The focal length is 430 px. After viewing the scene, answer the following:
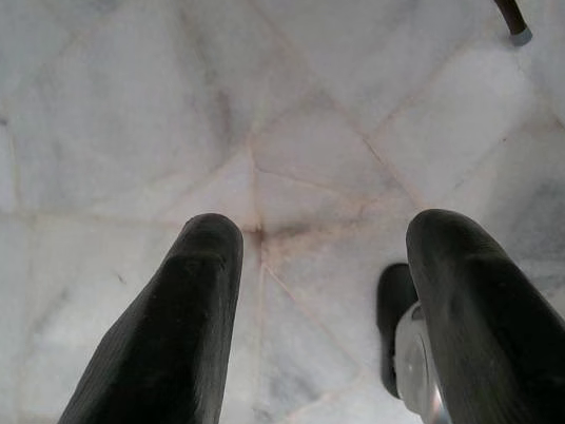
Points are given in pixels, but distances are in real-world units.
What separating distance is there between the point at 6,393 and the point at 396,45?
0.775 m

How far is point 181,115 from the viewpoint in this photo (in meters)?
0.638

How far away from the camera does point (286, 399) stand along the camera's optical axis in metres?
0.610

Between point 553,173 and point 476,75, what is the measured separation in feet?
0.590

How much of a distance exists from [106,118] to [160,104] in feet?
0.275

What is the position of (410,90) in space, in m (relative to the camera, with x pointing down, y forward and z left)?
(-0.178, 0.616, -0.187)

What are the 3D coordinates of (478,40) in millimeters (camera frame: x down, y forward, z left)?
(-251, 611, -286)

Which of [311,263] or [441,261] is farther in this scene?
[311,263]

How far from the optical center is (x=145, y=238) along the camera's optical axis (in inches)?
25.11

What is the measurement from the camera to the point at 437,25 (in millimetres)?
616

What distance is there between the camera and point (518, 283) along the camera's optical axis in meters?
0.066

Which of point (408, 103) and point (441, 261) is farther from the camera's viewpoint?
point (408, 103)

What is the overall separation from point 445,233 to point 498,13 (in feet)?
2.182

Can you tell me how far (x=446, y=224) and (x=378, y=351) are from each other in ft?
1.831

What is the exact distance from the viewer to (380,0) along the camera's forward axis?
24.57 inches

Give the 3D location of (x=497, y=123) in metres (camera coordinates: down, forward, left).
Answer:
(-0.127, 0.604, -0.311)

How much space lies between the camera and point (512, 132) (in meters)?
0.602

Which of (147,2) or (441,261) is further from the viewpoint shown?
(147,2)

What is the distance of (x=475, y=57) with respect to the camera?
61.1cm

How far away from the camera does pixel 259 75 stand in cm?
63.2

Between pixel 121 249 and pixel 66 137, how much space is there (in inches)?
7.40
